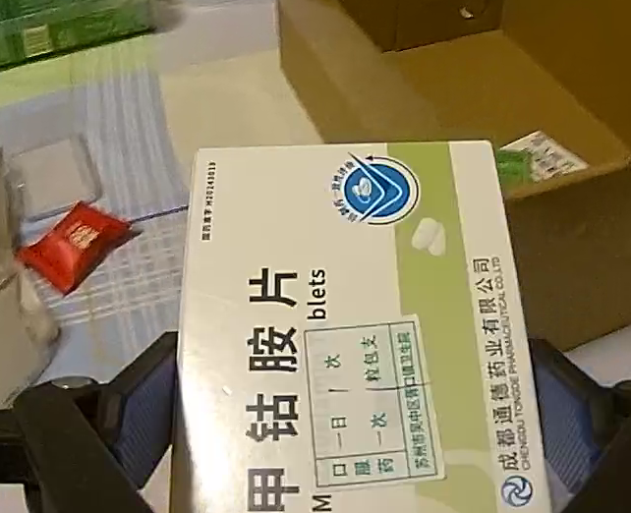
Between point x=165, y=33 and point x=119, y=473, the object deeper in the scene is point x=165, y=33.
Between point x=536, y=276 and point x=68, y=230, the object deeper in the scene is point x=68, y=230.
Between point x=469, y=64 and point x=349, y=456, the object deeper in the scene is point x=469, y=64.
Relative to the camera, point x=460, y=59 sits at a depth of 0.598 m.
The direct distance between point x=119, y=473 and point x=68, y=230 works out to 0.383 m.
The Euclidean distance from point x=460, y=59 to point x=469, y=64 measures 0.009 m.
Taking depth into account, point x=536, y=276 and point x=165, y=33 are 0.447 m apart.
